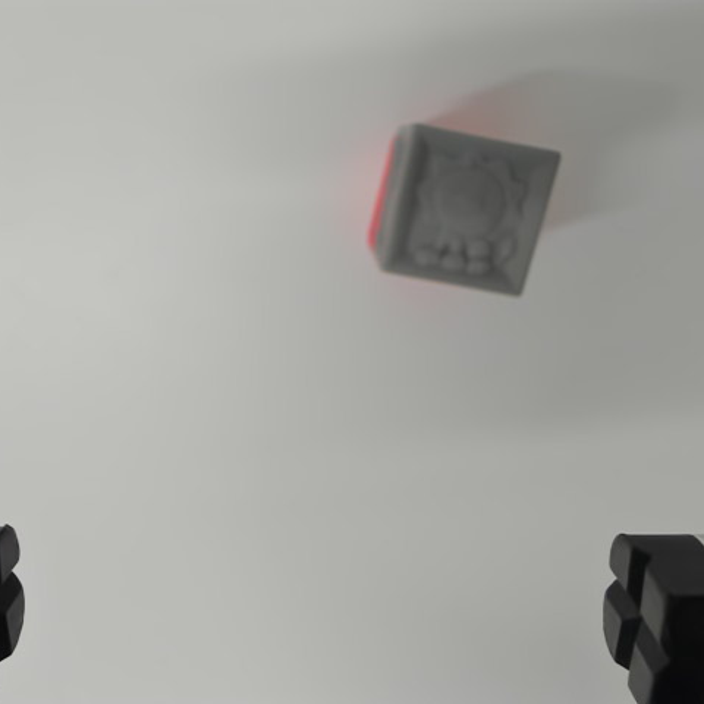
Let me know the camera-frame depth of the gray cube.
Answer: 27.3 cm
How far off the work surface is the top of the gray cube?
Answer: 10.7 cm
